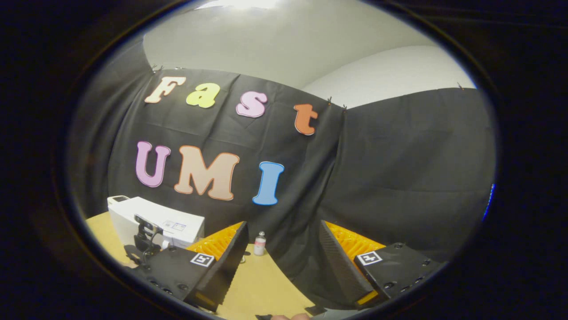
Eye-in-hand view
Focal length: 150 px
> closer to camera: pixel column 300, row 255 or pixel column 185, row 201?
That would be pixel column 185, row 201.
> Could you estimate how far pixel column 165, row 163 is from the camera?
About 63.2 centimetres from the camera.
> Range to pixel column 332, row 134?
That's 101.8 centimetres.
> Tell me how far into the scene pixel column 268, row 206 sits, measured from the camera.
86.2 centimetres.
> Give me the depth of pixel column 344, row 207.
It's about 75.7 centimetres away.
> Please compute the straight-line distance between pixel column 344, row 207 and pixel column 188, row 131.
107.7 centimetres
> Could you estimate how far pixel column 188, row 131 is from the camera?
It's about 70.6 centimetres away.
